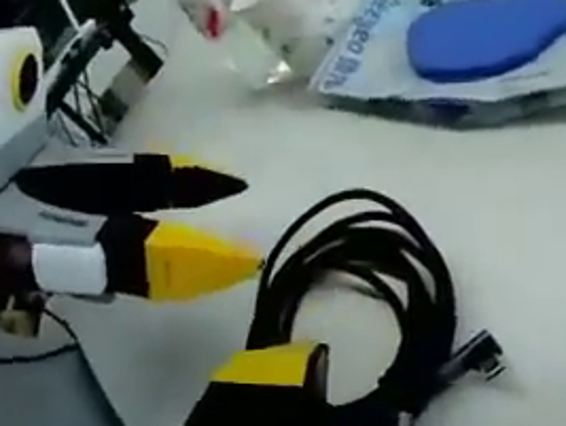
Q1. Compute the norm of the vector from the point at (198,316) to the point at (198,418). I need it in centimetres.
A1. 19.6

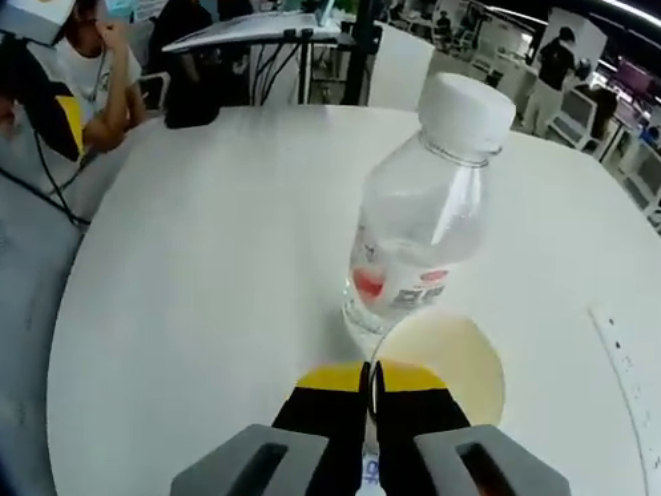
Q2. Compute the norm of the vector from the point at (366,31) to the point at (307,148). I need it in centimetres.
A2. 28.7

